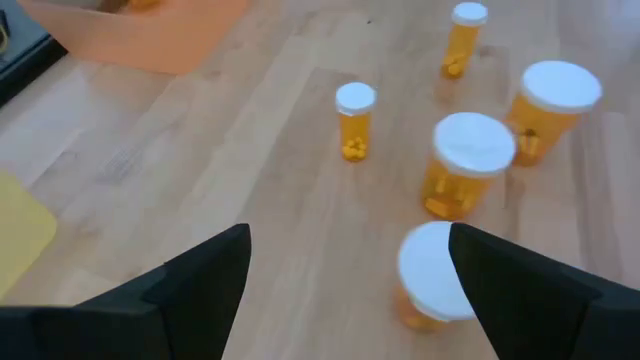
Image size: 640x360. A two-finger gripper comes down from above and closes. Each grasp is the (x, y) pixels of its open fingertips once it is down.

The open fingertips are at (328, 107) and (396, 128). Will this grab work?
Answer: Yes

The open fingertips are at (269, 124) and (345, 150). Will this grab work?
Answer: No

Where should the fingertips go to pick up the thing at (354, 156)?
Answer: [[322, 126], [388, 127]]

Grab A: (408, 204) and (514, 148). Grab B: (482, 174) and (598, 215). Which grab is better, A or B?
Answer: A

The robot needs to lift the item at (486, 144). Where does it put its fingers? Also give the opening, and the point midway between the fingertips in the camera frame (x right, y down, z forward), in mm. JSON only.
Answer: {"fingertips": [[411, 151], [511, 193]], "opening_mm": 66, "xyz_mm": [88, -8, 209]}

